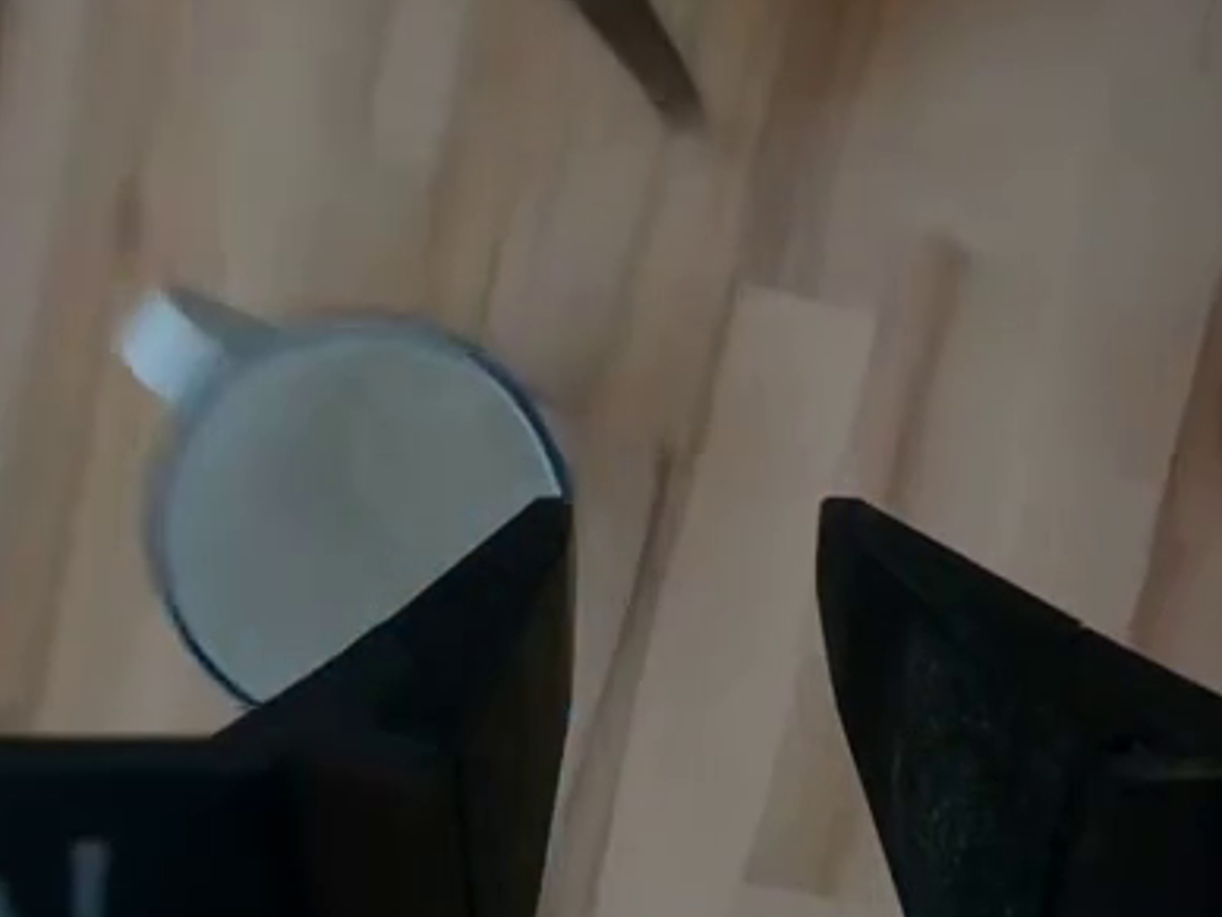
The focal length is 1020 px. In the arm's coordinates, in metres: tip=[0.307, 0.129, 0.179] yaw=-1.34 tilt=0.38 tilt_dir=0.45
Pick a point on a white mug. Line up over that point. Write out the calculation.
White mug: at (357, 449)
Going straight down, the gripper lands at: (716, 455)
Error right in the picture ≈ -0.066 m
Error up in the picture ≈ 0.007 m
Picture right, in the arm's axes = (cos(yaw), sin(yaw)) = (cos(-1.34), sin(-1.34)) = (0.229, -0.973)
Picture up, in the arm's axes = (-sin(yaw), cos(yaw)) = (0.973, 0.229)
Move = error right × picture right + error up × picture up = -0.066 × (0.229, -0.973) + 0.007 × (0.973, 0.229) = (-0.008, 0.066) m
New position = tip + move = (0.307, 0.129) + (-0.008, 0.066) = (0.299, 0.195) m
Length of the move = √((-0.008)² + 0.066²) = 0.066 m
Lined up already (within 0.02 m)? 0.066 ≥ 0.02, so no
